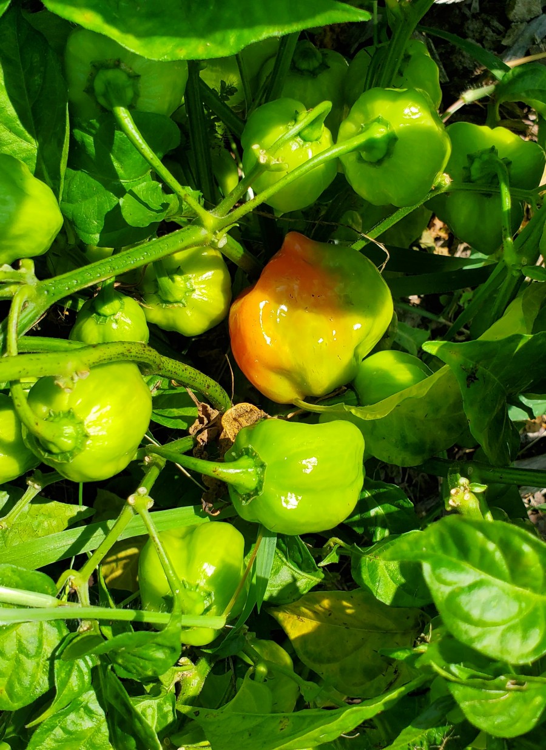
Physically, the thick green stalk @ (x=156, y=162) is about four centimetres in length.
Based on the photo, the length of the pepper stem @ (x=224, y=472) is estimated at three centimetres.
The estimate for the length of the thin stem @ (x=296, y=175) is four centimetres.
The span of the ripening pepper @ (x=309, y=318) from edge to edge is five centimetres.
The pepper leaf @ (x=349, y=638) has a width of three centimetres.
